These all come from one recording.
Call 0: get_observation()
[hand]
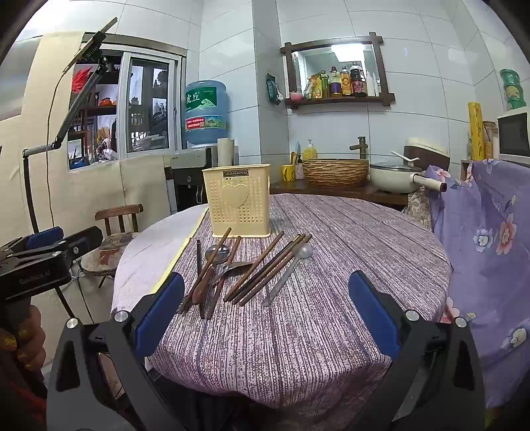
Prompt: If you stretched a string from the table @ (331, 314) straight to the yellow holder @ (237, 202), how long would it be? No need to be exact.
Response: ~29 cm.

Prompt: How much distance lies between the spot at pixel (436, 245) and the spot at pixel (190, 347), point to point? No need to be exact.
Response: ~47 cm.

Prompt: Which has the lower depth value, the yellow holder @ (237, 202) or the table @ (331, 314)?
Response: The table.

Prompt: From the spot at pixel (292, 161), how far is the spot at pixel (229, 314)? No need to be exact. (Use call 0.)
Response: ~130 cm.

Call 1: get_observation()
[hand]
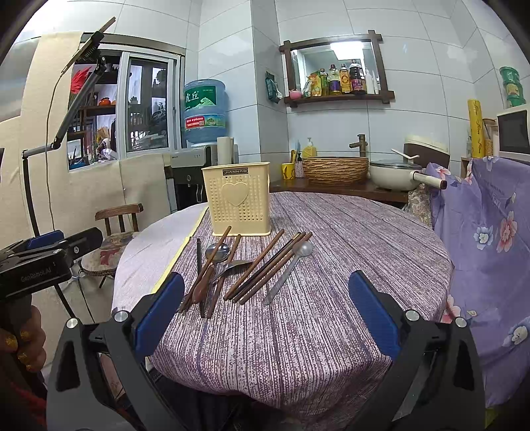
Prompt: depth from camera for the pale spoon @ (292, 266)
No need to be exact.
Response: ~31 cm.

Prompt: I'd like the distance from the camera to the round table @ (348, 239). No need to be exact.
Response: ~39 cm.

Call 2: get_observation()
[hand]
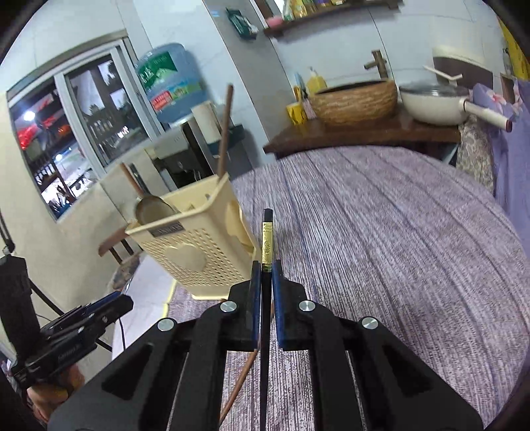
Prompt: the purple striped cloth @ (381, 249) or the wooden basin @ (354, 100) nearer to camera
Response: The purple striped cloth.

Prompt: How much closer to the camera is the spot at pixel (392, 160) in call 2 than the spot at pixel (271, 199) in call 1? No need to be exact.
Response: 37 cm.

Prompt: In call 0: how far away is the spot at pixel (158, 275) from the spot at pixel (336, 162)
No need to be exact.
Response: ~88 cm.

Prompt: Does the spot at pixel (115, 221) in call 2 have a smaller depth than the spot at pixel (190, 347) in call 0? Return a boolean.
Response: False

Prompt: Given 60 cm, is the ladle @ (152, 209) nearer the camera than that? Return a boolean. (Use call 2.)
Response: True

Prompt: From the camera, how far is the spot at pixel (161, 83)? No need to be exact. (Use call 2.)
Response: ~66 cm.

